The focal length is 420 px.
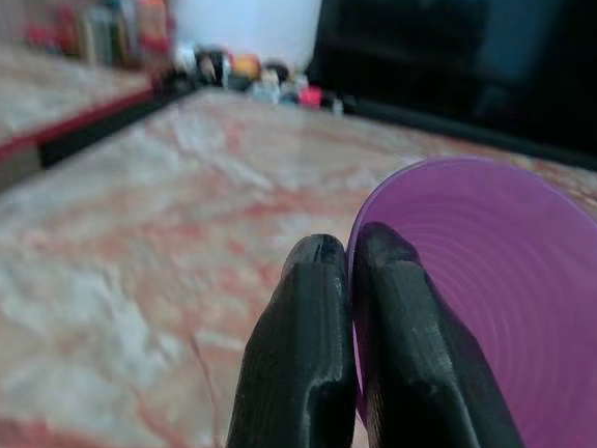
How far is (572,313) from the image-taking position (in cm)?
11.3

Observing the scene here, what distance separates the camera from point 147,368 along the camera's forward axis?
0.913 feet

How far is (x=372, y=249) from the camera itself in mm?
84

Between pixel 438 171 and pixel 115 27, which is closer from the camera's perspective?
pixel 438 171

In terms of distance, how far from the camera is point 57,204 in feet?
1.390

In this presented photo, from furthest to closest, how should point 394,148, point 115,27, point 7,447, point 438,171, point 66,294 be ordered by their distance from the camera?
point 115,27 → point 394,148 → point 66,294 → point 7,447 → point 438,171

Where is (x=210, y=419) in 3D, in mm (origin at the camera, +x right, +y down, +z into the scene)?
(-52, 118, 256)

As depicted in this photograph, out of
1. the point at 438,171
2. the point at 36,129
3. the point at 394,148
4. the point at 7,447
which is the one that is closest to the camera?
the point at 438,171

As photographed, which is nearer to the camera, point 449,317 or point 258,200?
point 449,317

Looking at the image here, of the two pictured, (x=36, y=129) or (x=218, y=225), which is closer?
(x=218, y=225)

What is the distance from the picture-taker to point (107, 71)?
0.888m

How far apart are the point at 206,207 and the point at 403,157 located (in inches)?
15.23

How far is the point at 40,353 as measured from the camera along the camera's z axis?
0.277 meters

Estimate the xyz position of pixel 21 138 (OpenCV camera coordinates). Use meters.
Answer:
(-0.364, -0.112, 0.564)

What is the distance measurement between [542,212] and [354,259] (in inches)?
2.55

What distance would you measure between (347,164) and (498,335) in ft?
1.688

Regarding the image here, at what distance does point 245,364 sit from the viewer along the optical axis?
0.219 ft

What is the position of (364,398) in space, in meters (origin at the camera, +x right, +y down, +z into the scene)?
(0.011, 0.030, 0.072)

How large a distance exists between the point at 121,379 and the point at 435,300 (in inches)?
10.13

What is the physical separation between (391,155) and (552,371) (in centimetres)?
61.8

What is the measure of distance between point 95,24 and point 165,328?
1182 mm

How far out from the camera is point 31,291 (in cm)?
32.1

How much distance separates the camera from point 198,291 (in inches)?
13.62
